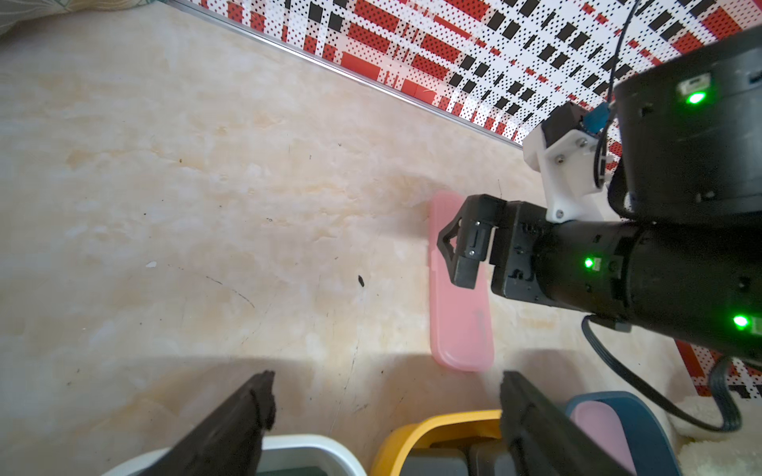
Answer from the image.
Question: On which side, left or right, of the fingers is the pink case near (461, 321)? Return JSON.
Answer: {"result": "right"}

Question: Depth to the pink case near (461, 321), please. I need it in cm. Return JSON.
Answer: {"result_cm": 29.8}

